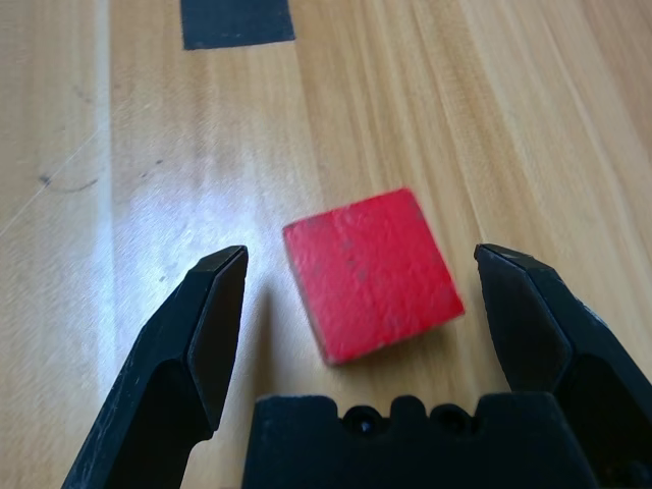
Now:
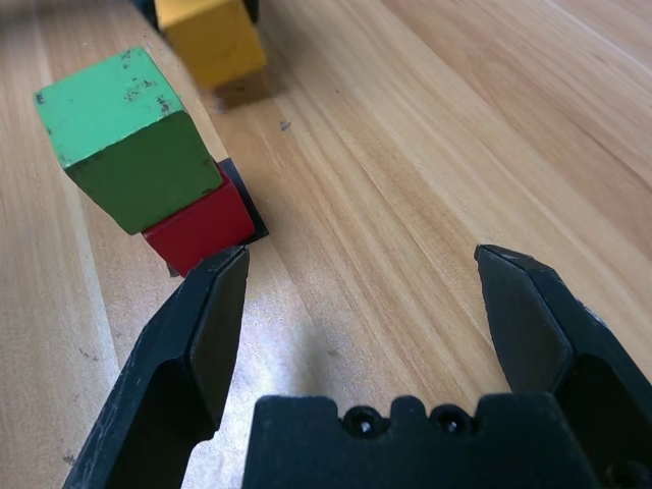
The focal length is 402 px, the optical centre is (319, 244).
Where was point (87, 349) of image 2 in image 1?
[82, 88]
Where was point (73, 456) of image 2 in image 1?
[49, 176]
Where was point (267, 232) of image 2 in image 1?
[293, 37]
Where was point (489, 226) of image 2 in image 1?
[518, 105]
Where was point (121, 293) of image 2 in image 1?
[129, 48]
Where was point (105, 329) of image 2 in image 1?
[104, 76]
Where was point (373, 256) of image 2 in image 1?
[392, 93]
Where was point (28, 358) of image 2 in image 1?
[21, 77]
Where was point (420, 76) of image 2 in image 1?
out of view
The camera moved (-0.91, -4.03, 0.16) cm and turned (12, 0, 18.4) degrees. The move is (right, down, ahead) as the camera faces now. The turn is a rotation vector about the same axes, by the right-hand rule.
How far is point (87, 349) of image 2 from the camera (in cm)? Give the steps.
In image 1: (82, 88)
Lens distortion: small
With the camera's turn undone = (82, 88) rotated by (-12, 0, -18.4) degrees = (68, 255)
Shift in y = 255 - 349 = -94 px
Pixels from centre = 255 - 244 = 11 px
Depth = (focal length * move down - pixels from centre * move ahead) / shift = (402 * (-4.03) - 11 * 0.16) / (-94) = (-1620.06 - 1.76) / (-94) = -1621.82 / (-94) = 17.3 cm
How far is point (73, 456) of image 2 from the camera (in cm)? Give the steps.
In image 1: (49, 176)
Lens distortion: small
With the camera's turn undone = (49, 176) rotated by (-12, 0, -18.4) degrees = (52, 349)
Shift in y = 349 - 456 = -107 px
Pixels from centre = 349 - 244 = 105 px
Depth = (focal length * move down - pixels from centre * move ahead) / shift = (402 * (-4.03) - 105 * 0.16) / (-107) = (-1620.06 - 16.8) / (-107) = -1636.86 / (-107) = 15.3 cm
